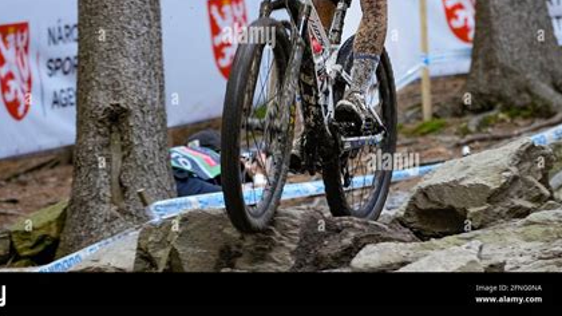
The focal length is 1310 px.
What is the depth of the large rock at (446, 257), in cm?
587.1
